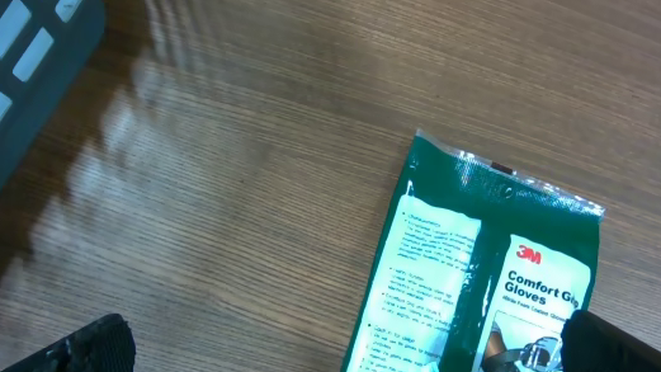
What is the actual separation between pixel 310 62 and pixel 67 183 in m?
0.163

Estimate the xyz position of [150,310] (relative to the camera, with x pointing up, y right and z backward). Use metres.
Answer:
(-0.069, -0.100, -0.232)

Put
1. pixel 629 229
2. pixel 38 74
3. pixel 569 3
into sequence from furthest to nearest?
pixel 569 3 → pixel 629 229 → pixel 38 74

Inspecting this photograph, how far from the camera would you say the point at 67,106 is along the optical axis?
0.835 ft

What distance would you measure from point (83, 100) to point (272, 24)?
4.99 inches

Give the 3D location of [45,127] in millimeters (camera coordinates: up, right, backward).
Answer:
(35, -169, -250)

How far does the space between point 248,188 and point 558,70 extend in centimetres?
23.5

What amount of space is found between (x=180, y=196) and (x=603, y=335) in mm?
223

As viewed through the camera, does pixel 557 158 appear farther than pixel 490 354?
Yes

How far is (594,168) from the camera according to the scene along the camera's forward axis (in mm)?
276

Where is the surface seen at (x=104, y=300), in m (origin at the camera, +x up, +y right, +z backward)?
(-0.063, -0.124, -0.231)

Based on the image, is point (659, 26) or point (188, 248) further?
point (659, 26)

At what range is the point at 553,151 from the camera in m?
0.276

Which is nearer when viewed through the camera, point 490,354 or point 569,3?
point 490,354

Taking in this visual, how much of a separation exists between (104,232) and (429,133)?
0.206 metres

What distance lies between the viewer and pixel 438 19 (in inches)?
11.50

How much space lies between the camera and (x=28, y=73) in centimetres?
21.1

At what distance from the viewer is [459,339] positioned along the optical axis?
8.91 inches

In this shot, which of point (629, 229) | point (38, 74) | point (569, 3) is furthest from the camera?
point (569, 3)

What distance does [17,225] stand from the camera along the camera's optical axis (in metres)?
0.236

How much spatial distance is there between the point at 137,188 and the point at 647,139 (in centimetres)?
34.7

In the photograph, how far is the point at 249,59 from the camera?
0.893 ft

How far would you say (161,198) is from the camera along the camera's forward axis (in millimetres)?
247
